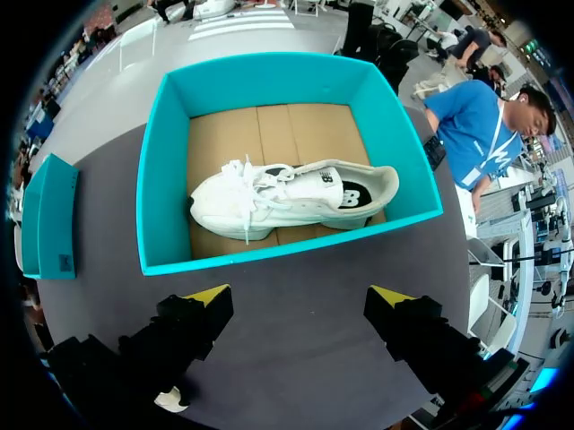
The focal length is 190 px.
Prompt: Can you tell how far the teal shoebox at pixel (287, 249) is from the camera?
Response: Roughly 16.4cm

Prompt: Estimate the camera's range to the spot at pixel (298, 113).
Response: Roughly 34.4cm

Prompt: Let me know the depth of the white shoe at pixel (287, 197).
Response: Roughly 22.2cm

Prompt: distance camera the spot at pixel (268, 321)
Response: Roughly 27.6cm

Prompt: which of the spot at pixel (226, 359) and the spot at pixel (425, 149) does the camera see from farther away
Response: The spot at pixel (425, 149)

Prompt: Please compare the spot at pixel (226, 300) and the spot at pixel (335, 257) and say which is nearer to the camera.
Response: The spot at pixel (226, 300)

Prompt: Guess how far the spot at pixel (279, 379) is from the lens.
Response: Roughly 25.7cm

